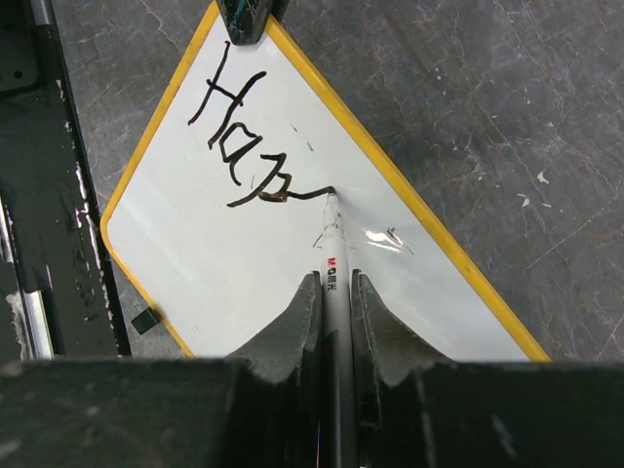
real distance the spot at pixel (x=211, y=323) to the spot at pixel (x=448, y=226) - 193 mm
true distance the spot at pixel (x=314, y=432) to the spot at pixel (x=261, y=226) - 136 mm
depth reading for the spot at pixel (x=406, y=154) - 336 mm
the spot at pixel (x=448, y=226) range from camera - 330 mm
